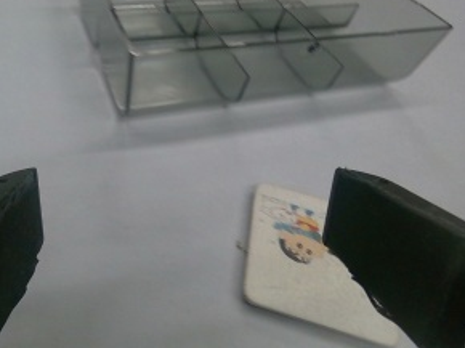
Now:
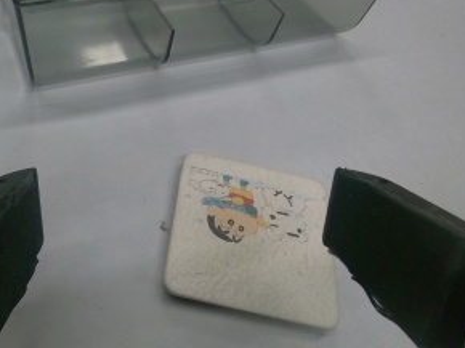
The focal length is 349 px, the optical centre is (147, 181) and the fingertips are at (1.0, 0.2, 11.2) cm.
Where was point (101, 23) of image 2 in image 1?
[181, 68]
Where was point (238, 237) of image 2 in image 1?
[307, 259]
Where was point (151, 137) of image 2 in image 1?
[224, 167]
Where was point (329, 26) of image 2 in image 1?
[380, 77]
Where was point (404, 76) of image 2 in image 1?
[451, 124]
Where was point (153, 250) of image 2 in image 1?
[231, 265]
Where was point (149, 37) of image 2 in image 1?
[221, 82]
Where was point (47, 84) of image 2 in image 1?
[134, 116]
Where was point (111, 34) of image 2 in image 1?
[189, 77]
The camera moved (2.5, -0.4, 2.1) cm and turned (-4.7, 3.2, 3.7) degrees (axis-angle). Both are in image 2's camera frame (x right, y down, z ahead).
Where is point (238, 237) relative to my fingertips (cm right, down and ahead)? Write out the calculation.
In image 1: (307, 259)
Lens distortion: small
Without the rotation = (307, 259) rotated by (4.7, -3.2, -3.7) degrees = (286, 219)
Shift in x = 286 - 238 = 48 px
Pixels from centre = 286 - 147 = 139 px
Depth = (focal length × move right - pixels from centre × move ahead) / shift = (349 × 2.5 - 139 × 2.1) / 48 = (872.5 - 291.9) / 48 = 580.6 / 48 = 12.1 cm
Right of the camera = (x - centre x) × depth / focal length = (238 - 147) × 12.1 / 349 = 3.2 cm
Down from the camera = (y - centre y) × depth / focal length = (237 - 181) × 12.1 / 349 = 1.9 cm
From the fingertips = (right, down, depth) - fingertips = (3.2, 1.9, 12.1) - (1.0, 0.2, 11.2) = (2.2, 1.7, 0.9) cm
Between the fingers? no
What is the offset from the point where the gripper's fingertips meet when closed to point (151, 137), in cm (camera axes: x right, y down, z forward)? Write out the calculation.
In image 1: (224, 167)
Lens distortion: small
Without the rotation = (224, 167) rotated by (4.7, -3.2, -3.7) degrees = (202, 134)
Shift in x = 202 - 151 = 51 px
Pixels from centre = 202 - 147 = 55 px
Depth = (focal length × move right - pixels from centre × move ahead) / shift = (349 × 2.5 - 55 × 2.1) / 51 = (872.5 - 115.5) / 51 = 757 / 51 = 14.8 cm
Right of the camera = (x - centre x) × depth / focal length = (151 - 147) × 14.8 / 349 = 0.2 cm
Down from the camera = (y - centre y) × depth / focal length = (137 - 181) × 14.8 / 349 = -1.9 cm
From the fingertips = (right, down, depth) - fingertips = (0.2, -1.9, 14.8) - (1.0, 0.2, 11.2) = (-0.8, -2.1, 3.6) cm
Between the fingers? no
